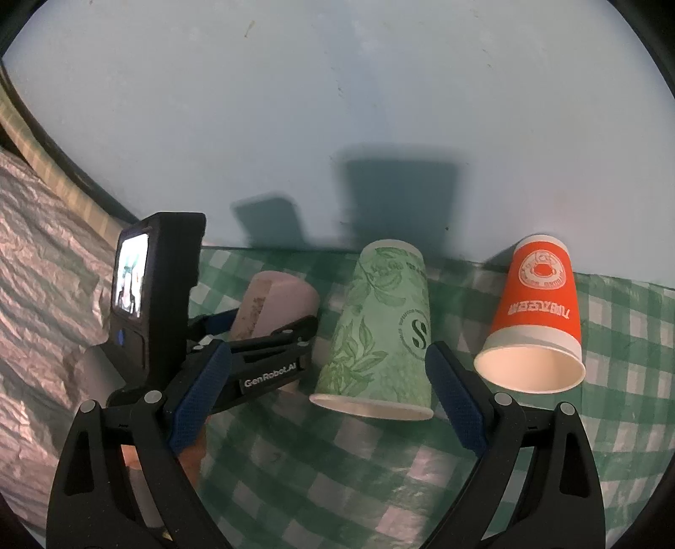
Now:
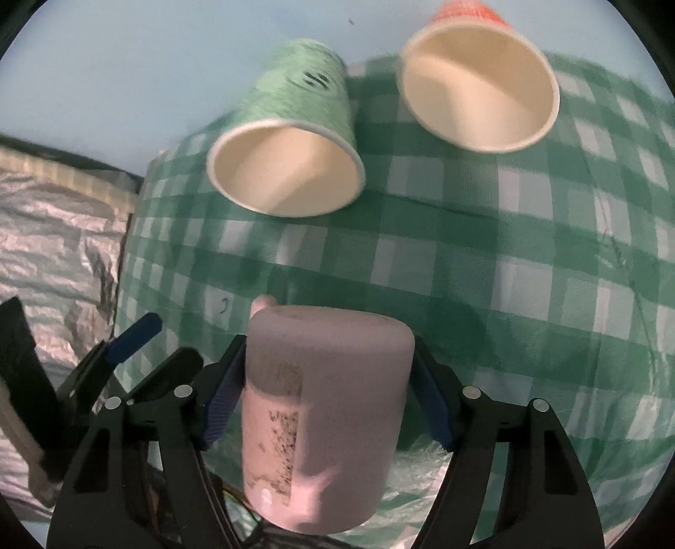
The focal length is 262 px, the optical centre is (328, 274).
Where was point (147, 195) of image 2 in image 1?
hidden
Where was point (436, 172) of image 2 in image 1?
hidden
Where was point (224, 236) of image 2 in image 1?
[282, 399]
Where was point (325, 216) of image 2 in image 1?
[384, 421]
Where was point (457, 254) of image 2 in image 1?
[471, 466]
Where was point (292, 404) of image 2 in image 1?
out of view
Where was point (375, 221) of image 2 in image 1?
[422, 435]
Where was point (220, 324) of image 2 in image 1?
[268, 470]
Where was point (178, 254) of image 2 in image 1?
hidden
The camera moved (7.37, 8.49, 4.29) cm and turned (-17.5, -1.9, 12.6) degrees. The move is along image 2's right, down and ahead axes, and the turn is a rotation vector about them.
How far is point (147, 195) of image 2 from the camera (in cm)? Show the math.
Match in image 1: hidden, so can't triangulate
Depth by eye ≈ 33.0 cm
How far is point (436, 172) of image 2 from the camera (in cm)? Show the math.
Match in image 1: hidden, so can't triangulate
Depth by eye ≈ 14.0 cm
